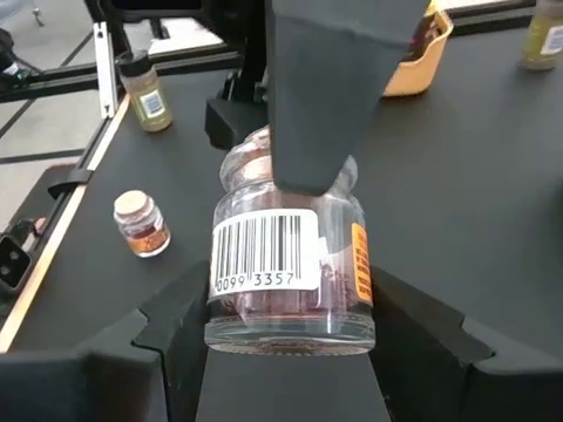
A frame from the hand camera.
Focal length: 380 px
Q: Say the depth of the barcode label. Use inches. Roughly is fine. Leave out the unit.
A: 3
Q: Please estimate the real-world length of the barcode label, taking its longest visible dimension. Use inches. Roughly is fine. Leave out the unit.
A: 1
